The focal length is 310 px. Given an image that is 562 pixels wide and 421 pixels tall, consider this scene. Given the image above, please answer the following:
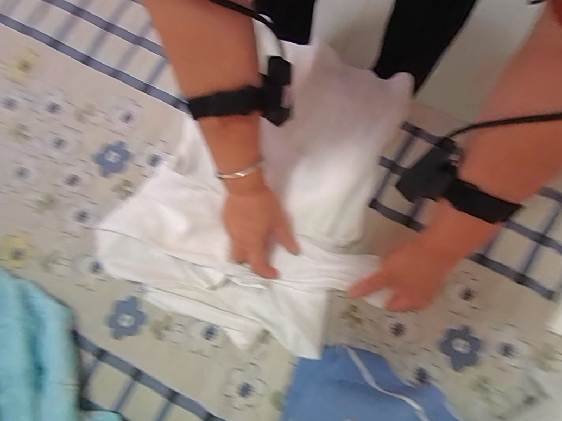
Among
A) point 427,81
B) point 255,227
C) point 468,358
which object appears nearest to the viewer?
point 255,227

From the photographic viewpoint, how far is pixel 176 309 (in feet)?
1.34

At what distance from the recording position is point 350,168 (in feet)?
1.49

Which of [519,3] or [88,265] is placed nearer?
[88,265]

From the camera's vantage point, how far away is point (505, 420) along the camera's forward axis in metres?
0.40

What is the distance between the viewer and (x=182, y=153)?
0.46 meters

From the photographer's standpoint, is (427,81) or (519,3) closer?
(519,3)

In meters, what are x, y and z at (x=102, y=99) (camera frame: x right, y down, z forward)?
(-0.291, -0.182, 0.492)

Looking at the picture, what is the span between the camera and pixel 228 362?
0.42m

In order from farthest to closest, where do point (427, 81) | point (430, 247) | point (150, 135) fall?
point (427, 81) → point (150, 135) → point (430, 247)

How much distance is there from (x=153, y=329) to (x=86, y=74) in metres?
0.43

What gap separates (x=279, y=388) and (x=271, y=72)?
0.40 metres

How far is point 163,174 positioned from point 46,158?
0.644ft

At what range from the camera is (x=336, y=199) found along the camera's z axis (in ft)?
1.49

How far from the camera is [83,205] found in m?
0.46

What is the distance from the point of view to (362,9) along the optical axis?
1.09 metres

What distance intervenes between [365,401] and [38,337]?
446 mm

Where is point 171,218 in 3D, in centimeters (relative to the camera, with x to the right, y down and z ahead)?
(-15.9, 1.2, 44.0)

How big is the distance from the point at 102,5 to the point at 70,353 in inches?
21.71

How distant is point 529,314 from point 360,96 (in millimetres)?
392

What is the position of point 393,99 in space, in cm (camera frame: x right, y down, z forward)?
(17.5, -17.3, 47.9)

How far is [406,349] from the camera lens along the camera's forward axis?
0.43m

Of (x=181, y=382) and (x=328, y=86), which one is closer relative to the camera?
(x=181, y=382)
